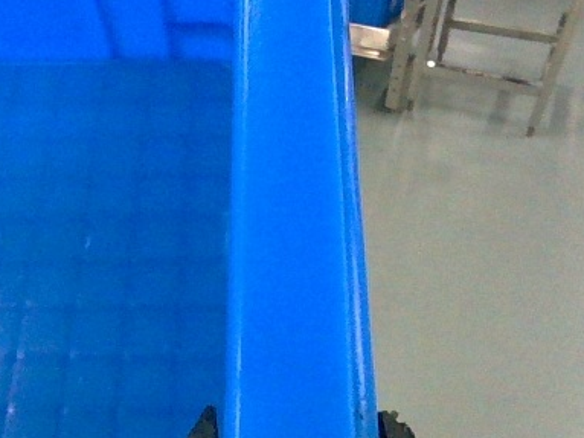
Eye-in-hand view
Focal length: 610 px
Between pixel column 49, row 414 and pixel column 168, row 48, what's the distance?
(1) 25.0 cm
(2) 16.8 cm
(2) 16.8 cm
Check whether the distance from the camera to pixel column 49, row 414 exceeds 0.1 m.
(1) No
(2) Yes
(2) Yes
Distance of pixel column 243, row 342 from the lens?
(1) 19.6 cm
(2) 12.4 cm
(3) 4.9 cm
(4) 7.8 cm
(4) 7.8 cm
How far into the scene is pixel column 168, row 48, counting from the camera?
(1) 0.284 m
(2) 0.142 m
(1) 0.284 m
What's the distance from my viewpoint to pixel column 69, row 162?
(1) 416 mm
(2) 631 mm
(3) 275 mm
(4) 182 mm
(3) 275 mm
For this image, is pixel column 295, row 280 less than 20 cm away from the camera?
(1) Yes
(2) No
(1) Yes
